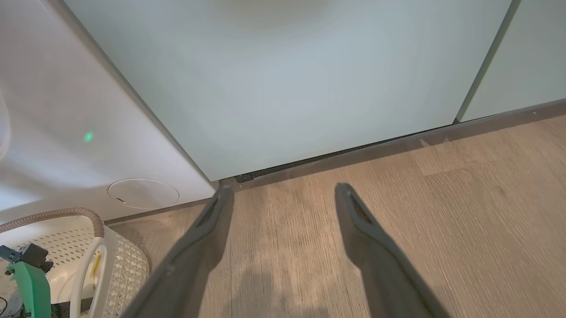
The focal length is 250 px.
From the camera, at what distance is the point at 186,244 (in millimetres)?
76

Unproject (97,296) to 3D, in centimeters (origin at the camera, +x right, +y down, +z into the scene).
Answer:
(-23.8, 17.6, 30.6)

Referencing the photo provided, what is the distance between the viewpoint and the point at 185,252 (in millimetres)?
73

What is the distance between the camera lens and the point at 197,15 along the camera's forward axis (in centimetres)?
21.2

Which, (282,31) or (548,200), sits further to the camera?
(548,200)

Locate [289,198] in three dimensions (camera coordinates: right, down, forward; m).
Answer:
(0.013, 0.078, 0.476)

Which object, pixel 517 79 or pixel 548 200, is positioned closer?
pixel 517 79

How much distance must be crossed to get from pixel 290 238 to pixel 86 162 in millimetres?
332

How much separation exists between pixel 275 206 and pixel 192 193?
0.511 feet

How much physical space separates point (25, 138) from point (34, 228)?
19.6 centimetres

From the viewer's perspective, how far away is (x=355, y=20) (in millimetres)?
237

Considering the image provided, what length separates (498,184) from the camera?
1.373 feet

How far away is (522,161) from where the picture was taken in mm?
433

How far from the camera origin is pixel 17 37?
199 millimetres

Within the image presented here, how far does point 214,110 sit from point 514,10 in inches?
13.91

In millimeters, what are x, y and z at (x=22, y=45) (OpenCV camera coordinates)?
(-229, -100, 205)

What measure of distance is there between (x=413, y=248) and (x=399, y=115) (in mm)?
211

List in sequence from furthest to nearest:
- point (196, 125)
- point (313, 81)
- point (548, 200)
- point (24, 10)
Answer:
point (548, 200) → point (196, 125) → point (313, 81) → point (24, 10)

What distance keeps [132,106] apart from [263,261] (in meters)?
0.306

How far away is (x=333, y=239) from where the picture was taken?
41.6 cm

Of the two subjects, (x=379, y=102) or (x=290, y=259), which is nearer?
(x=379, y=102)

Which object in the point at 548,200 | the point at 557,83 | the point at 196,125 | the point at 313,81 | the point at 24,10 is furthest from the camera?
the point at 548,200

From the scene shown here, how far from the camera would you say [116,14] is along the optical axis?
0.201 metres
